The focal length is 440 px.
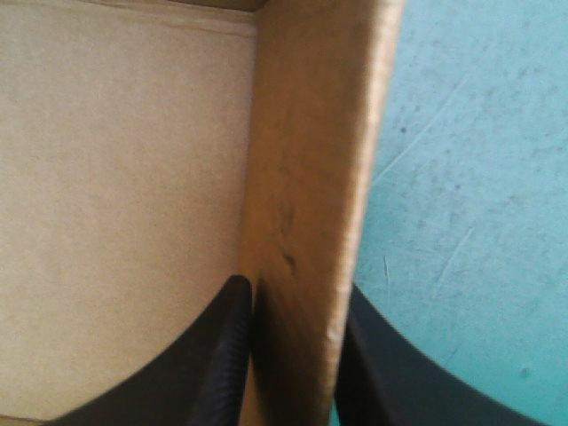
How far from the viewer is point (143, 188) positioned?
0.564 ft

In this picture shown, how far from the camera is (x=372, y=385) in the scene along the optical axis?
7.2cm

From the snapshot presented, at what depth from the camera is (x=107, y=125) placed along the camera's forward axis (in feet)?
0.548

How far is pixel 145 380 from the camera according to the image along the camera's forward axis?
7.1cm

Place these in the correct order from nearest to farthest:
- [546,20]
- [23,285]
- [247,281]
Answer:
[247,281]
[546,20]
[23,285]

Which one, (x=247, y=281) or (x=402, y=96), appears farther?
(x=402, y=96)

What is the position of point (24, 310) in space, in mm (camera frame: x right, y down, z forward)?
(-107, 48, 182)

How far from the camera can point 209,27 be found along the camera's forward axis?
0.160m

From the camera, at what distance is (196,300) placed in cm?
18.0

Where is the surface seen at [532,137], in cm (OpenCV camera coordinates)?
(9.4, -2.1, 16.7)

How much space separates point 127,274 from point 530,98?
0.170 meters

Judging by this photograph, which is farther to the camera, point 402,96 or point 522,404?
point 522,404

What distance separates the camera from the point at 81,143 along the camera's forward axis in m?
0.168

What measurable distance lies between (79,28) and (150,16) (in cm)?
2.6

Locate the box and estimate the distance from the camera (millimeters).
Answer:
(114, 178), 171 millimeters

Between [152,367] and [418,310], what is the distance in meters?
0.132

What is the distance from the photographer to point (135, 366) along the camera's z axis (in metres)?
0.187

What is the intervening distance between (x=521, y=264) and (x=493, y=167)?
4.2 cm
